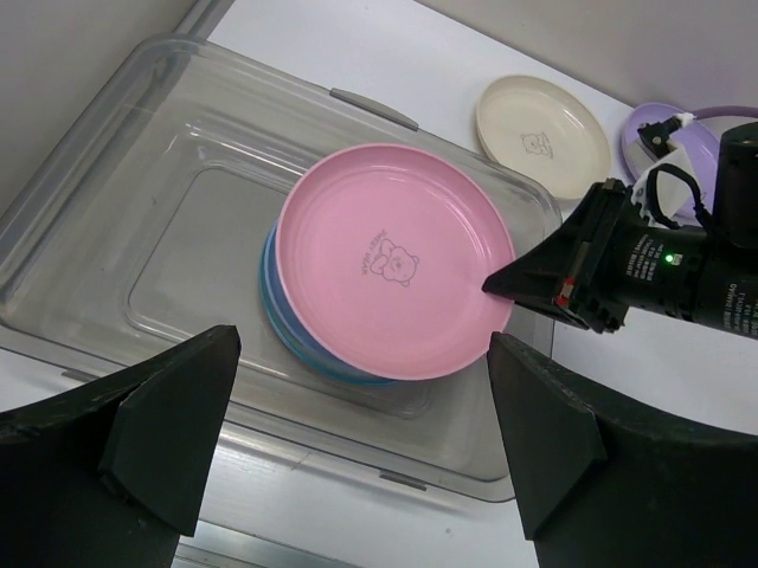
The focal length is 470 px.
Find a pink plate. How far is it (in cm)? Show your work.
Location: (390, 260)
Edges: (394, 144), (394, 378)
Apparent span = 378 - 144 = 234 px
Actual span ~ 19.0 cm
Distance = focal length * actual span / apparent span = 470 * 19.0 / 234 = 38.2 cm
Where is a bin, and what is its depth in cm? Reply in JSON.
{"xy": [107, 178], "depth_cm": 43.4}
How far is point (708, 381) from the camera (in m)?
0.544
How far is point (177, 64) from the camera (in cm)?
42.9
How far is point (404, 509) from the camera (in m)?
0.398
